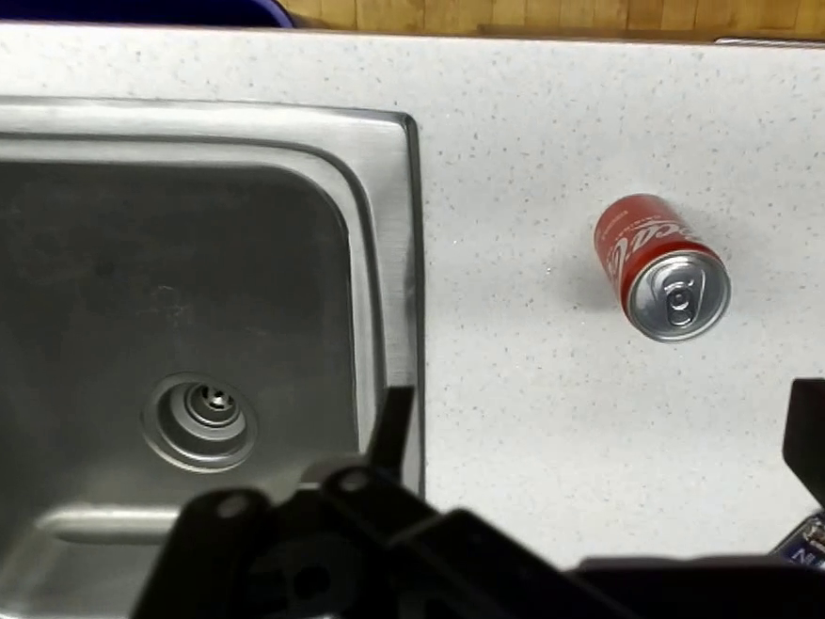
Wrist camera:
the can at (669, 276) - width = 56 mm
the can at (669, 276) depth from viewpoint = 366 mm
